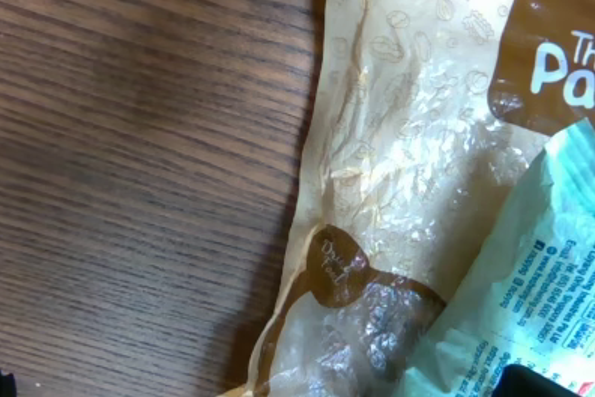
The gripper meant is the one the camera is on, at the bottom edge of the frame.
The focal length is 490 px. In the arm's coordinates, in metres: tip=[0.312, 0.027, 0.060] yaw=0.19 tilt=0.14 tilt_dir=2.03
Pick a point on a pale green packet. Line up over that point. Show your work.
Pale green packet: pixel (592, 269)
Where the gripper would land: (244, 254)
Offset right in the picture ≈ 0.066 m
Offset up in the picture ≈ 0.025 m, ignoring height (the point only appears below the landing spot because of the viewpoint)
Picture right, in the arm's axes = (cos(yaw), sin(yaw)) = (cos(0.19), sin(0.19)) = (0.982, 0.189)
Picture up, in the arm's axes = (-sin(yaw), cos(yaw)) = (-0.189, 0.982)
Move = offset right × picture right + offset up × picture up = 0.066 × (0.982, 0.189) + 0.025 × (-0.189, 0.982) = (0.060, 0.037) m
Goal = tip + move = (0.312, 0.027) + (0.060, 0.037) = (0.372, 0.064) m
Distance to move = √(0.060² + 0.037²) = 0.070 m
Lined up to begin with (within 0.02 m)? 0.070 ≥ 0.02, so no
